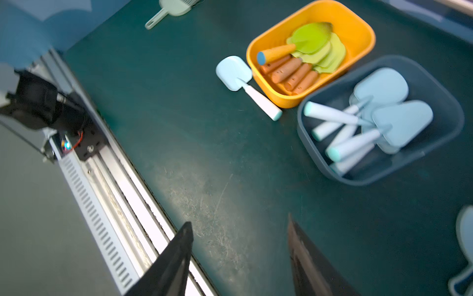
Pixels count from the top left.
* **EE-frame delta to the shovel @ column 234, row 71 (centimetres):** left 1.4, up 4.5 and forward 38.2
